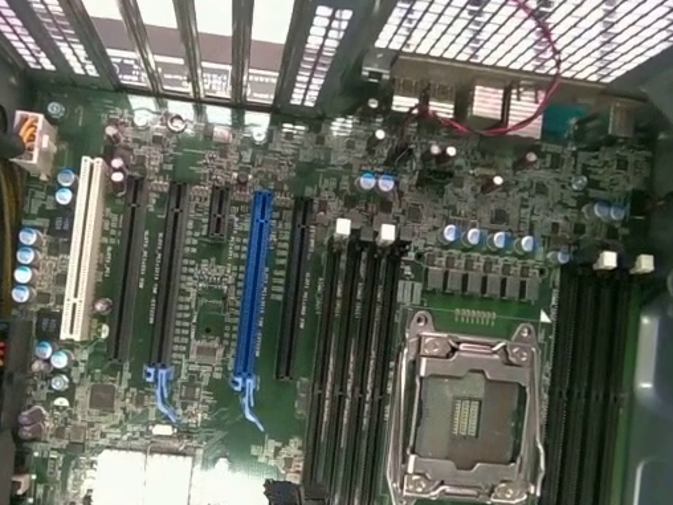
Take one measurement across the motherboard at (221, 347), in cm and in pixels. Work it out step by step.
Real size ≈ 26.3 cm
Opposite edges: (36, 337), (557, 367)
Size in the image = sqrt((557 - 36)^2 + (367 - 337)^2) = 522 px
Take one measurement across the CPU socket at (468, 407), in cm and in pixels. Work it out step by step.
Real size ≈ 8.2 cm
Opposite edges: (462, 499), (474, 337)
Size in the image = sqrt((474 - 462)^2 + (499 - 337)^2) = 162 px
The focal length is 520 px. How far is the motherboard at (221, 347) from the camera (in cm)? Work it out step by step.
Depth = focal length * real size / size in the image = 520 * 26.3 / 522 = 26.2 cm
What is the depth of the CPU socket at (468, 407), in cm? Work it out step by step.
Depth = focal length * real size / size in the image = 520 * 8.2 / 162 = 26.3 cm
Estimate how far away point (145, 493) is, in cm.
25.1
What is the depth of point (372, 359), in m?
0.262
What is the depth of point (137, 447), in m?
0.254
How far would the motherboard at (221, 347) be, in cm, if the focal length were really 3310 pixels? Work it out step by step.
Depth = focal length * real size / size in the image = 3310 * 26.3 / 522 = 166.8 cm
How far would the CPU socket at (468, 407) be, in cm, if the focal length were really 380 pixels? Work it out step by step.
Depth = focal length * real size / size in the image = 380 * 8.2 / 162 = 19.2 cm
